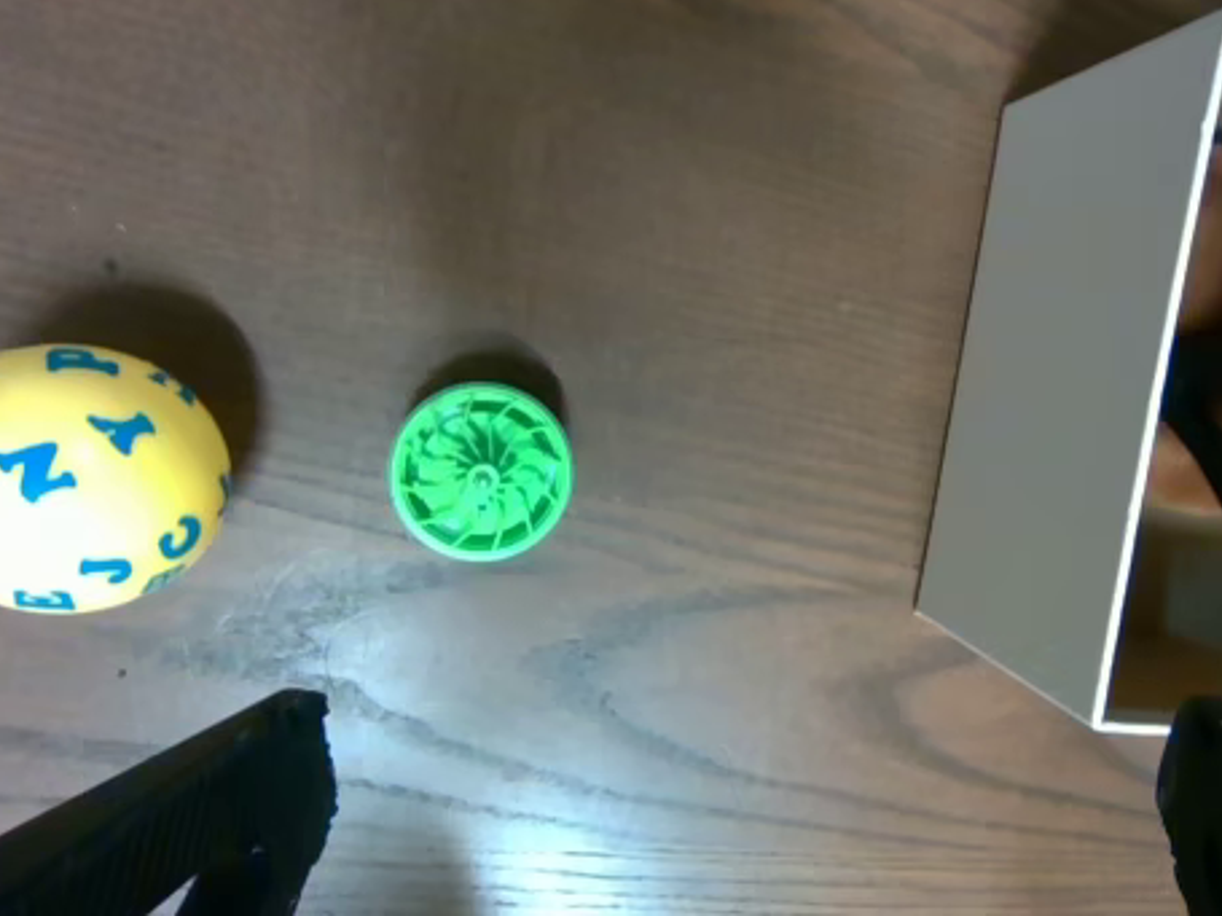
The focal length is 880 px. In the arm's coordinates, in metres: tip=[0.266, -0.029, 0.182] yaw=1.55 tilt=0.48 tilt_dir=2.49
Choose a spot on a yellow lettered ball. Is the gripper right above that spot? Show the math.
Yellow lettered ball: at (63, 474)
Where the gripper would land: (562, 505)
Gap right in the image ≈ -0.111 m
Gap up in the image ≈ 0.017 m
Image right, in the arm's axes = (cos(yaw), sin(yaw)) = (cos(1.55), sin(1.55)) = (0.021, 1.000)
Image up, in the arm's axes = (-sin(yaw), cos(yaw)) = (-1.000, 0.021)
Move = gap right × image right + gap up × image up = -0.111 × (0.021, 1.000) + 0.017 × (-1.000, 0.021) = (-0.019, -0.111) m
Goal = tip + move = (0.266, -0.029) + (-0.019, -0.111) = (0.247, -0.140) m
Distance to move = √((-0.019)² + (-0.111)²) = 0.113 m
Lined up (within 0.02 m)? 0.113 ≥ 0.02, so no
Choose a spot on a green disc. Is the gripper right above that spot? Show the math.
Green disc: at (479, 463)
Where the gripper would land: (562, 505)
Gap right in the image ≈ -0.023 m
Gap up in the image ≈ 0.014 m
Image right, in the arm's axes = (cos(yaw), sin(yaw)) = (cos(1.55), sin(1.55)) = (0.021, 1.000)
Image up, in the arm's axes = (-sin(yaw), cos(yaw)) = (-1.000, 0.021)
Move = gap right × image right + gap up × image up = -0.023 × (0.021, 1.000) + 0.014 × (-1.000, 0.021) = (-0.014, -0.023) m
Goal = tip + move = (0.266, -0.029) + (-0.014, -0.023) = (0.252, -0.052) m
Distance to move = √((-0.014)² + (-0.023)²) = 0.027 m
Lined up (within 0.02 m)? 0.027 ≥ 0.02, so no
